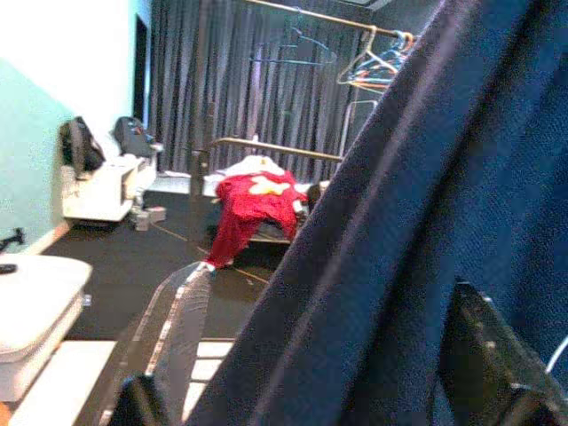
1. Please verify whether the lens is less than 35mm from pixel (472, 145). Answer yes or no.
No.
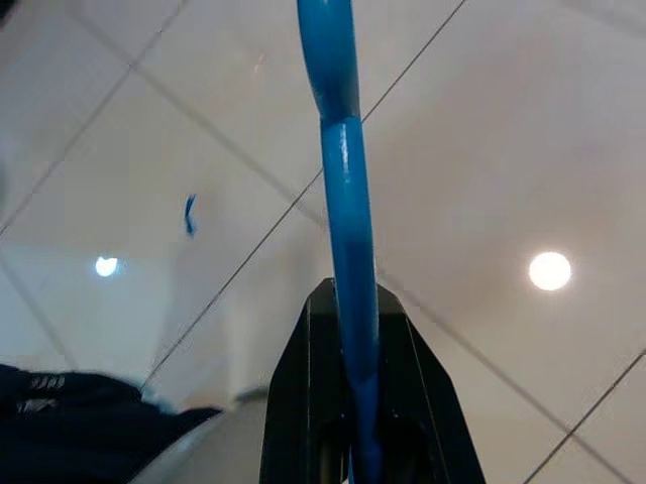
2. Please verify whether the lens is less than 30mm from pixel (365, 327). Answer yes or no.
No.
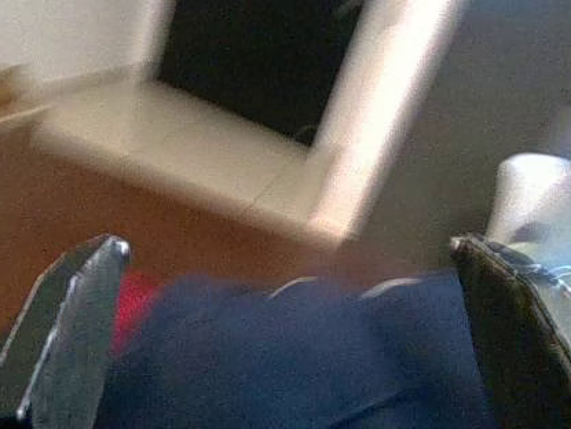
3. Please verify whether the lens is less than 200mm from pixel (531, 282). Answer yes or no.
Yes.
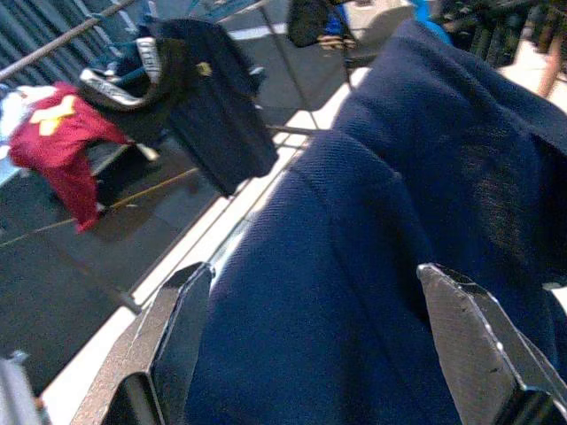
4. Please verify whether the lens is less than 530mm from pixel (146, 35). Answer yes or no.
No.
